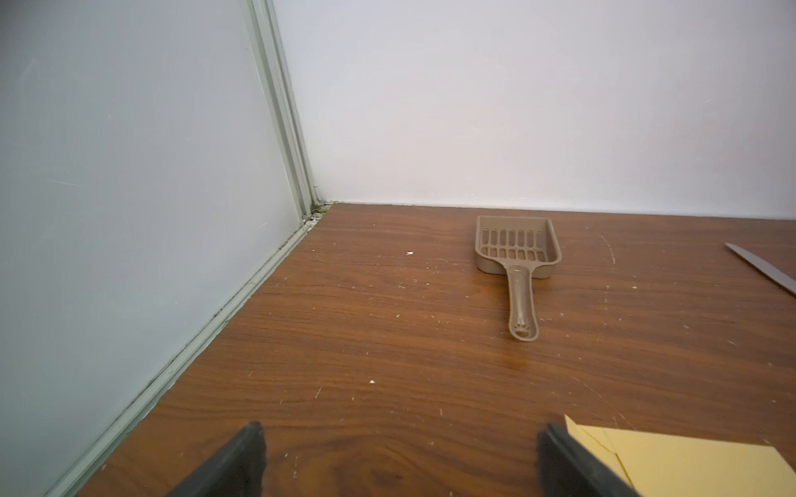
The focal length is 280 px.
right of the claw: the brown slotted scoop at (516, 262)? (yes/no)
Yes
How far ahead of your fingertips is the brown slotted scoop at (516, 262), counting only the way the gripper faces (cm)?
20.2 cm
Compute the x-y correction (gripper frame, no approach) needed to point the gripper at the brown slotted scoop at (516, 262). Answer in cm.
Right: 12.8 cm; down: 4.9 cm
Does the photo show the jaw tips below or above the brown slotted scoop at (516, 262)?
Below
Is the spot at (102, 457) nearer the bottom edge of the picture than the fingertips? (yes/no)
Yes
